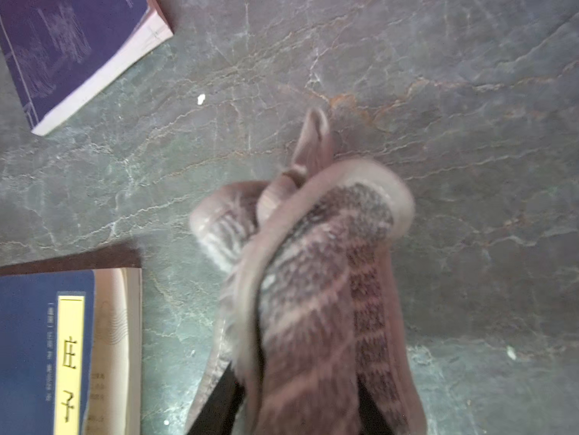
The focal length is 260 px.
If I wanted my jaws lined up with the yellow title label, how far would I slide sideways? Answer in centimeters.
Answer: Should be 13.6 cm to the left.
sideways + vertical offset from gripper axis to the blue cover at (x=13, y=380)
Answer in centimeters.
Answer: Shift 19.1 cm to the left and 7.9 cm down.
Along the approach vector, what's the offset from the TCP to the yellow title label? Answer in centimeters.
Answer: Estimated 5.0 cm.
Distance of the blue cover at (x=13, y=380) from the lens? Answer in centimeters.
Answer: It's 17.7 cm away.
